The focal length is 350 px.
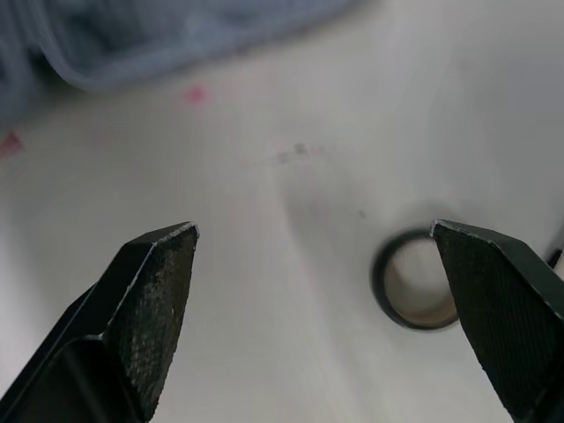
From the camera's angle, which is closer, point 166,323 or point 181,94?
point 166,323

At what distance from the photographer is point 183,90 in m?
0.150

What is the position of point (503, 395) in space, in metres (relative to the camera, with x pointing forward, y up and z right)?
(0.070, -0.037, 0.045)

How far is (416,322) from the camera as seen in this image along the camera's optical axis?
150mm

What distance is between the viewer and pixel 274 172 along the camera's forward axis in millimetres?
153

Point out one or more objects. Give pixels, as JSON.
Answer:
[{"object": "black tape roll", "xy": [417, 293]}]

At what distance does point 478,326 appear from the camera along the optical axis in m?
0.078

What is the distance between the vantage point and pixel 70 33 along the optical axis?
0.459 ft

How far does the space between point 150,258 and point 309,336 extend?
4.04 inches

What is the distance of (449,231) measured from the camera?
0.300 feet

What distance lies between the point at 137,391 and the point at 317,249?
10.2 centimetres

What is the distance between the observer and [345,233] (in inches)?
6.07

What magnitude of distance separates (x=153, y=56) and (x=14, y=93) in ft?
0.190

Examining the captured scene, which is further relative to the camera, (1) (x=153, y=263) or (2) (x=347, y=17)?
(2) (x=347, y=17)

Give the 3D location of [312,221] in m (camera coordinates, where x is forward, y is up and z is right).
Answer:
(0.154, -0.004, 0.013)

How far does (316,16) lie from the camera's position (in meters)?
0.148

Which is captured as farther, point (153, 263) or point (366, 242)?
point (366, 242)

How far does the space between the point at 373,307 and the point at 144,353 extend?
0.111m
